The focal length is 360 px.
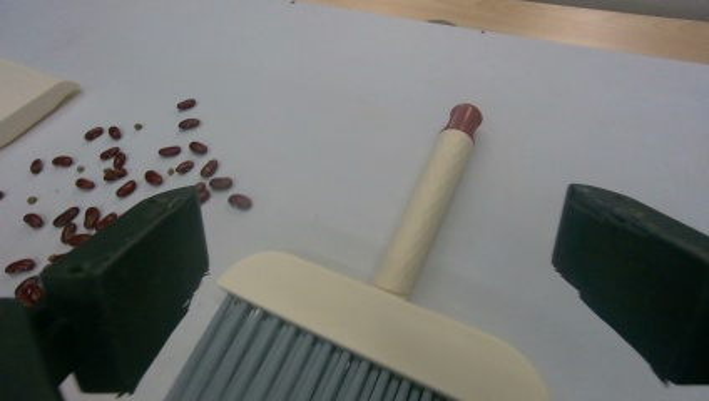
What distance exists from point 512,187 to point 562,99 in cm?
9.5

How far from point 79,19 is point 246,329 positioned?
45.1 centimetres

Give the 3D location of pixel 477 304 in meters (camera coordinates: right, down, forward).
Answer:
(0.063, 0.053, 0.185)

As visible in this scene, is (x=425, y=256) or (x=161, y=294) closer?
(x=161, y=294)

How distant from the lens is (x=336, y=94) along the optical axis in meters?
0.29

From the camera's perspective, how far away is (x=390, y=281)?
0.635 ft

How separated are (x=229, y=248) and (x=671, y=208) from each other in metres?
0.26

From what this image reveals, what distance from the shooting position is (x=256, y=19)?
0.38 meters

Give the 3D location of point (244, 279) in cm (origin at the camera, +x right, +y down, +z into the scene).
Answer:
(-5.6, 4.1, 18.8)

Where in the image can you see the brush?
[377, 329]

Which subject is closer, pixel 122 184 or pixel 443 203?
pixel 443 203

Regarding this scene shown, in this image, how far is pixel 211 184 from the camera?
245 mm

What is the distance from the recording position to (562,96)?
267mm

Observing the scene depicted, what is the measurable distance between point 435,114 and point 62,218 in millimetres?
269

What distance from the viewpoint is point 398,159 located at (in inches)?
9.70

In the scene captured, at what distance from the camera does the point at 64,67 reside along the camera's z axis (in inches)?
14.16

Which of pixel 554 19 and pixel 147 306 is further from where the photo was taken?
pixel 554 19

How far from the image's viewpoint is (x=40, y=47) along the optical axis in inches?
15.20
